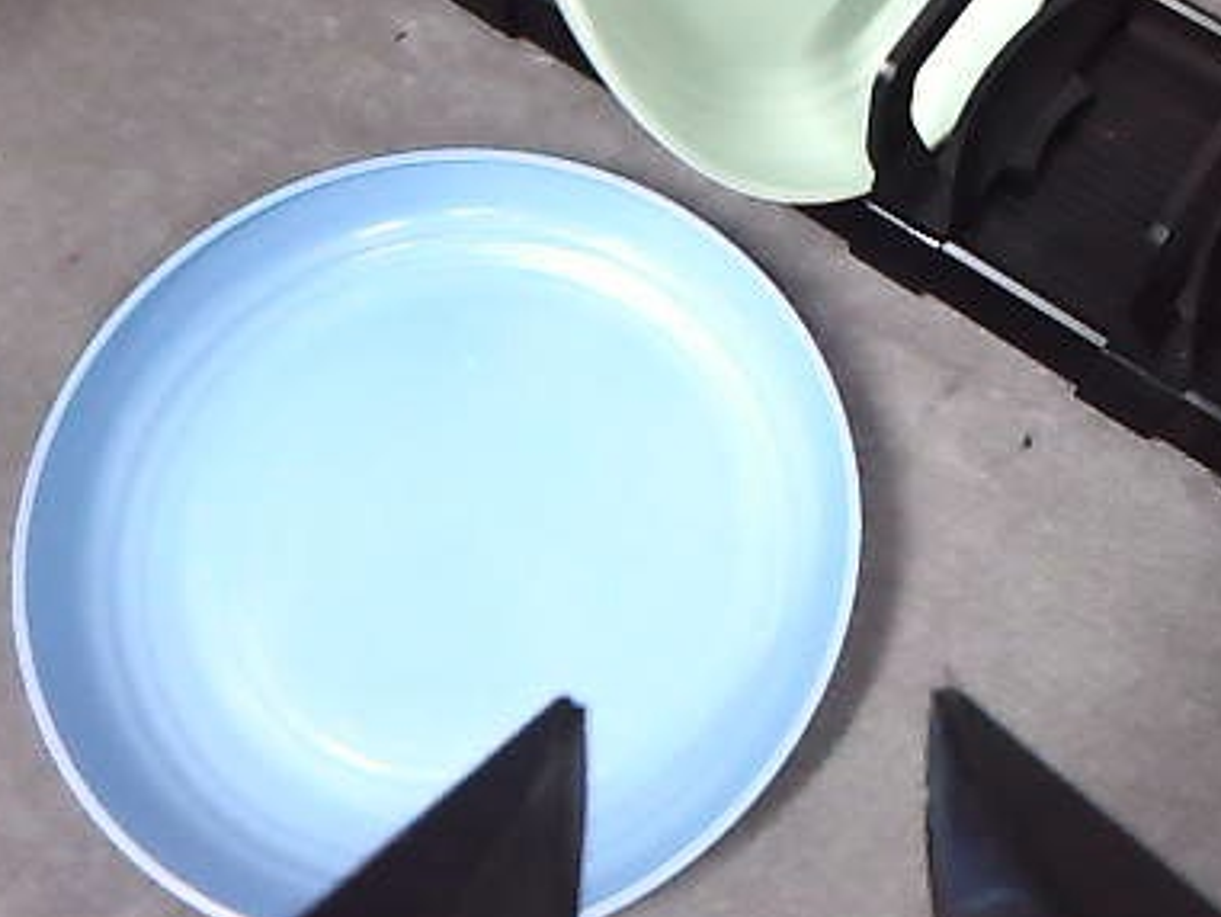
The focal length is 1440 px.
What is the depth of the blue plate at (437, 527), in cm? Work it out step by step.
True size ~ 19.7 cm
Edges: (14, 555), (860, 522)
Size in the image = sqrt((860 - 14)**2 + (555 - 522)**2) = 847 px
Depth = focal length * true size / size in the image = 1440 * 19.7 / 847 = 33.5 cm
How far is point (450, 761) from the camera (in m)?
0.349
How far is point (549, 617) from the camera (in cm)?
36.3
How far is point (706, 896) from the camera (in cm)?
34.4
